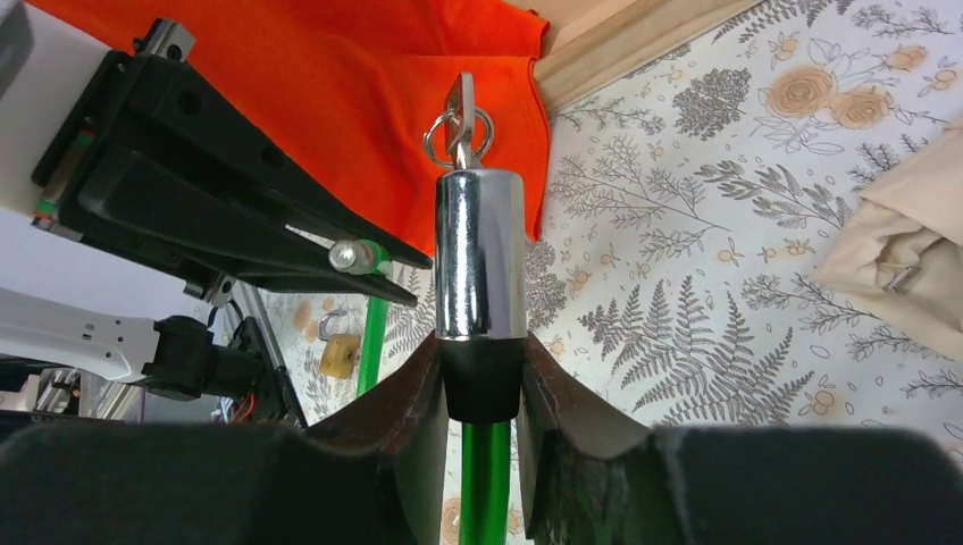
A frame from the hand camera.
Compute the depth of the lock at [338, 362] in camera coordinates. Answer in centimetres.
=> Approx. 52.8cm.
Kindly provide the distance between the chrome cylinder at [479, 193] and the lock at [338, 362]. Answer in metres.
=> Approx. 0.454m.
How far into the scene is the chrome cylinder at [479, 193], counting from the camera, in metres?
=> Approx. 0.117m.
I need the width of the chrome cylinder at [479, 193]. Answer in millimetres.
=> Approx. 21mm.
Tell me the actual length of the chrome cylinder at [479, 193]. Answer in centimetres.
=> Approx. 4.0cm.
